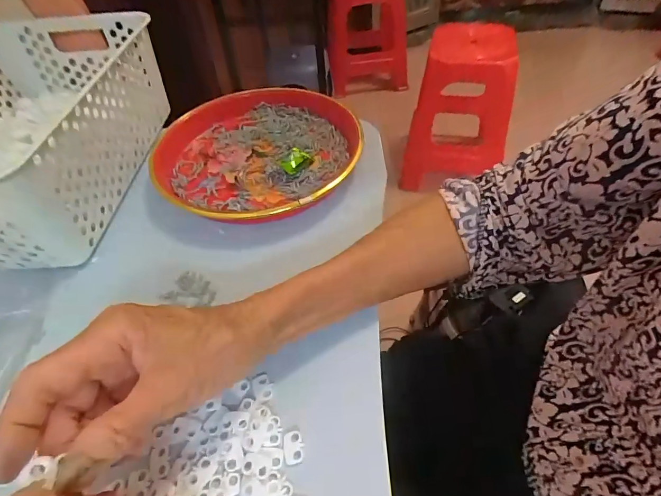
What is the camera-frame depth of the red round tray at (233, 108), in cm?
41.4
